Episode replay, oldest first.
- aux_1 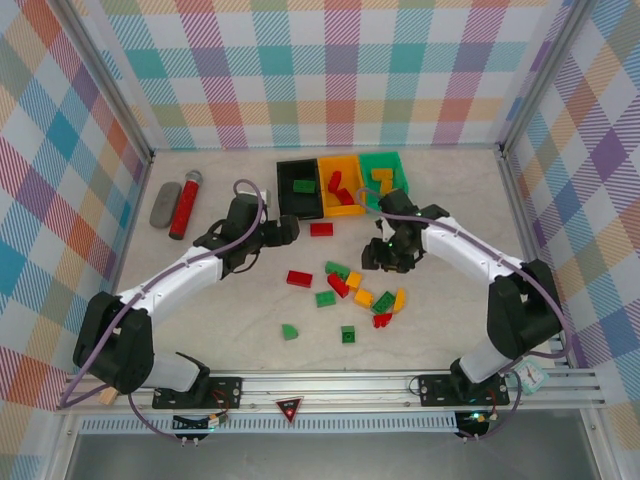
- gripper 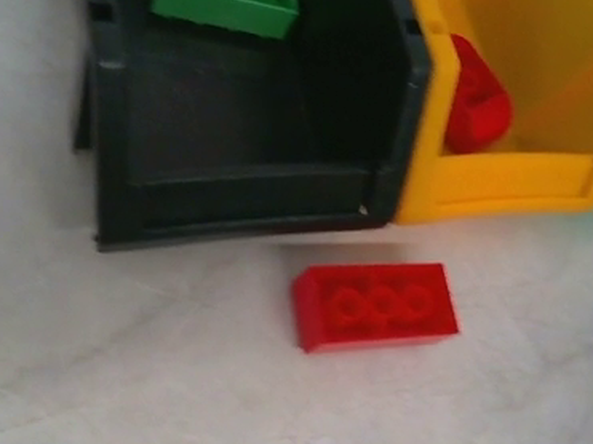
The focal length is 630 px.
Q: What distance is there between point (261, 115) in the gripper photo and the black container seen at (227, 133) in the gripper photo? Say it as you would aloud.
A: Twenty millimetres.
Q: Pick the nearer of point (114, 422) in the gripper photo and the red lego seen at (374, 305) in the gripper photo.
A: Point (114, 422) in the gripper photo.
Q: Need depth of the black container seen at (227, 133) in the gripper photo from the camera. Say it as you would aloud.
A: Two hundred eighty-three millimetres.
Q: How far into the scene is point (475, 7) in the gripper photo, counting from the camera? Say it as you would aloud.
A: Three hundred seventy-four millimetres.
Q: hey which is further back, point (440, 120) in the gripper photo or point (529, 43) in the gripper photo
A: Point (529, 43) in the gripper photo.
